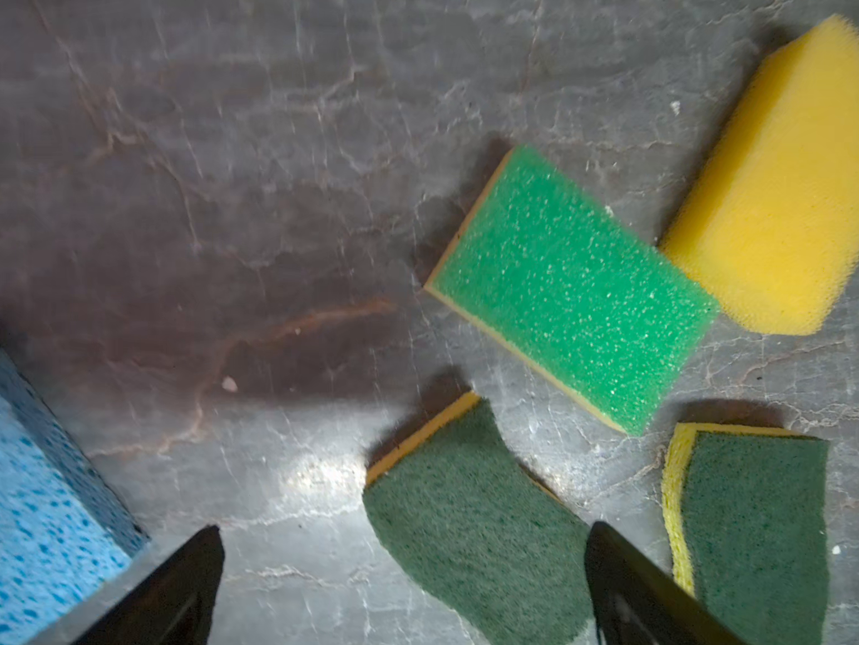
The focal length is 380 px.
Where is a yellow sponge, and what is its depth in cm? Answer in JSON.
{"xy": [832, 123], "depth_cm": 16.0}
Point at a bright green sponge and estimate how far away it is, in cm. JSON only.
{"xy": [543, 272], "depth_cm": 15.8}
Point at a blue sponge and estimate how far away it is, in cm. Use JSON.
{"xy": [5, 530], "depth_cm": 15.2}
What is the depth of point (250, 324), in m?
0.169
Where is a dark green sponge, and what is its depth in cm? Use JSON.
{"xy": [476, 532], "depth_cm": 16.0}
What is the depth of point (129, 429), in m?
0.168
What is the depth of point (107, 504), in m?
0.163
